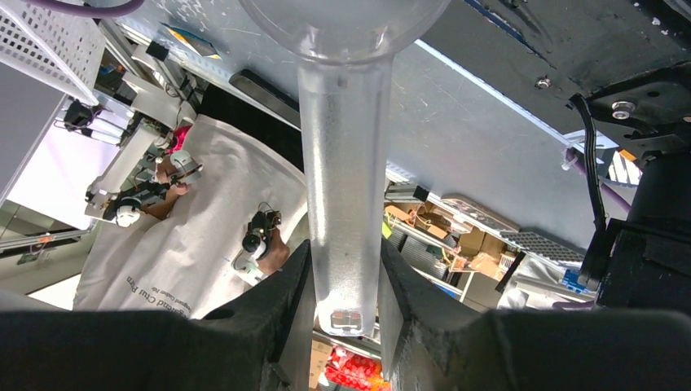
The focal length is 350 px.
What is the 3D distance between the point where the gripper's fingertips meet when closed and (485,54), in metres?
0.197

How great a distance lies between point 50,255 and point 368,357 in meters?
3.297

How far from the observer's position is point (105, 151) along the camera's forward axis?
256.6cm

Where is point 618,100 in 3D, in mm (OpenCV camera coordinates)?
(192, -71, 248)

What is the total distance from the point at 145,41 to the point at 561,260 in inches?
35.15

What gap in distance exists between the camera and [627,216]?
242 millimetres

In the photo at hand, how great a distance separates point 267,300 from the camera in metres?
0.079

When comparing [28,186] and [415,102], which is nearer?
[415,102]

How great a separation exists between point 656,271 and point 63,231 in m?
4.489

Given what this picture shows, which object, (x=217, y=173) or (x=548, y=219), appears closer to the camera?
(x=548, y=219)

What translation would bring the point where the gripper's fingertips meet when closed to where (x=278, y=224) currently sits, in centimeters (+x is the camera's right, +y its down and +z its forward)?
(-17.6, 4.4, 73.7)

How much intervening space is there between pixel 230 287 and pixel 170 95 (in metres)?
0.489

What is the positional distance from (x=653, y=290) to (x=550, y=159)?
7.63 inches

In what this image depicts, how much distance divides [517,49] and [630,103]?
9.0 centimetres

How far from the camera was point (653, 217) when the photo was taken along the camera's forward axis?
24.2 cm

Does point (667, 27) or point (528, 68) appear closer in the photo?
point (667, 27)

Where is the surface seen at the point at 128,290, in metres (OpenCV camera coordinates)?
(-0.529, 0.218, 0.838)

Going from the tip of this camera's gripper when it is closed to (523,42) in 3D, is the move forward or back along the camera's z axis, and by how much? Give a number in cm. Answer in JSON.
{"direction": "forward", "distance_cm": 8.6}

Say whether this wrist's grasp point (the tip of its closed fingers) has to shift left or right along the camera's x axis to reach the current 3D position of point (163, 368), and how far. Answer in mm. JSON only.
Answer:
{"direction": "left", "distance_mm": 16}

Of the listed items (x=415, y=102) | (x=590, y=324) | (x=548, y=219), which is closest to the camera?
(x=590, y=324)

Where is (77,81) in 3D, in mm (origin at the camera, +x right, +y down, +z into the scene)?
(-391, -170, 501)

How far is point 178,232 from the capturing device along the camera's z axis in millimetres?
847

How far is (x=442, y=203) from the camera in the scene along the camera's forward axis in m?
0.719

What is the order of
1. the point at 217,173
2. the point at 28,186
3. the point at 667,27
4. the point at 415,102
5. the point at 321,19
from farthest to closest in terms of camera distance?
1. the point at 28,186
2. the point at 217,173
3. the point at 415,102
4. the point at 667,27
5. the point at 321,19

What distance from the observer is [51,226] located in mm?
3458

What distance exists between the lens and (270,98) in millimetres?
545

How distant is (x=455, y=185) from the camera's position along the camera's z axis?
1.957 ft
